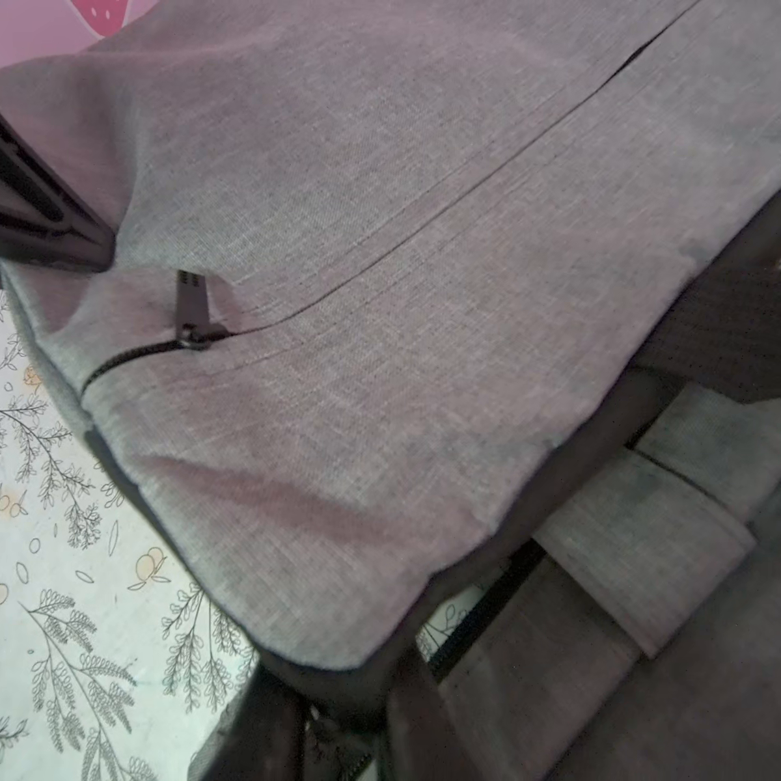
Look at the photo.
Input: Is the claw hovering to the right of the bag seen at (399, 180)? True or false?
Output: false
Input: How must the bag seen at (399, 180) translate in the camera frame (left/right, up/down, forward/back) to arrive where the zip slider seen at (200, 332) is?
Output: left: 5.2 centimetres, then down: 4.6 centimetres, then back: 2.7 centimetres
